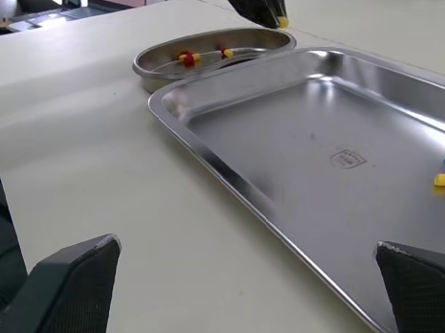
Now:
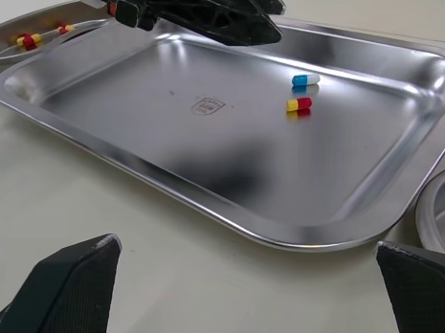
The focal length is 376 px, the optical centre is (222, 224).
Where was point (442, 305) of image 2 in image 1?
on the gripper
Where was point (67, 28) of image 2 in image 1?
[226, 52]
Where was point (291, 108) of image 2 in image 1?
[440, 183]
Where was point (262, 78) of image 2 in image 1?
[413, 142]
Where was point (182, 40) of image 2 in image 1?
[333, 83]
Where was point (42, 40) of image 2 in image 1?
[200, 60]
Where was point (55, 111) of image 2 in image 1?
[198, 132]
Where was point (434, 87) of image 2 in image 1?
out of view
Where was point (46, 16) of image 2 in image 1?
[210, 39]
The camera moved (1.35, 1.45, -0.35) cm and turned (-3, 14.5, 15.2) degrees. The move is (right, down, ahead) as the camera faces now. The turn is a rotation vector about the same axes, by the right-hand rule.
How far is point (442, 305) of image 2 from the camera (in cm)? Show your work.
In image 1: it moves with the camera, so can't triangulate
Depth ≈ 7.3 cm
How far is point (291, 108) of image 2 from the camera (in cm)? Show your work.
In image 1: (440, 183)
Lens distortion: small
Without the rotation = (440, 183) rotated by (3, -14.5, -15.2) degrees = (311, 129)
Disparity in y = 129 − 108 = 21 px
Pixels from centre = 129 − 224 = -95 px
Depth = (focal length × move down − pixels from centre × move ahead) ÷ disparity = (376 × 1.45 − (-95) × (-0.35)) ÷ 21 = (545.2 − 33.25) ÷ 21 = 511.95 ÷ 21 = 24.4 cm
